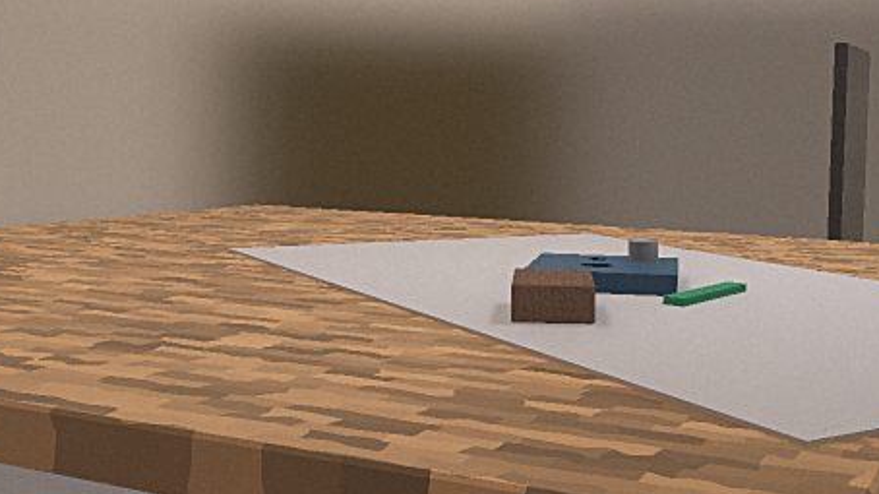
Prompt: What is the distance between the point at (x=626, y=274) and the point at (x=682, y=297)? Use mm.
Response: 55

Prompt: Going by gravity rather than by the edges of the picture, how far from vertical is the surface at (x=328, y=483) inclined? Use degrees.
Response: 0

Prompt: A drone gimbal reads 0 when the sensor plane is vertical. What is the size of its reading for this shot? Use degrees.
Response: 6

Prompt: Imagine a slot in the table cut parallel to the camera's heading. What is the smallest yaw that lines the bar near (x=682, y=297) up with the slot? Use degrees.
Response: 40

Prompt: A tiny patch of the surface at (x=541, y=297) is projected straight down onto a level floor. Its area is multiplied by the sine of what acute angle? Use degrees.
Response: 0

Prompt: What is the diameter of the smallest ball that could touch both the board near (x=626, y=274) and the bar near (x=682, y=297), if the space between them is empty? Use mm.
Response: 9

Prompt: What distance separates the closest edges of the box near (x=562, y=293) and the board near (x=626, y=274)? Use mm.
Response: 50

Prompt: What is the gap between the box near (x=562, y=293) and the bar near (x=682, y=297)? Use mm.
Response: 49

